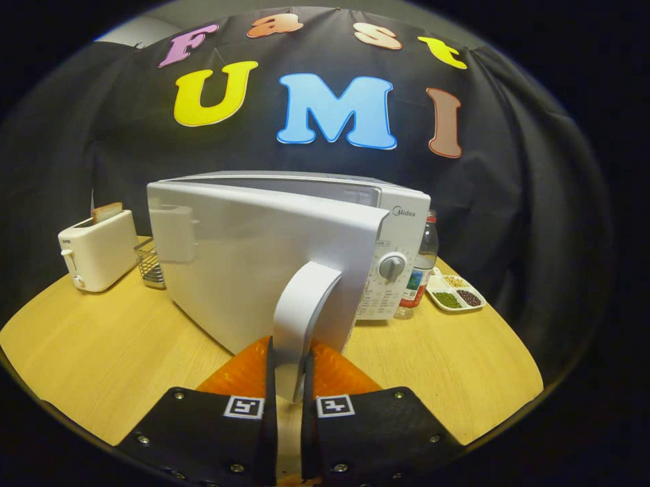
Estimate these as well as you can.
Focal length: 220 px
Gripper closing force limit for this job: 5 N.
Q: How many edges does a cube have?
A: A cube has twelve edges.
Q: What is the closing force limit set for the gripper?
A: 5 N
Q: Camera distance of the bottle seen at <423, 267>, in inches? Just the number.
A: 12.7
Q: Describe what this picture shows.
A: A gripper with orange fingers holds the handle of a white microwave's partly open door on a wooden table, with a toaster, a bottle and a divided dish nearby and colourful letters on a black backdrop behind.
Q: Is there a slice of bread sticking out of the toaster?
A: Yes, there is.
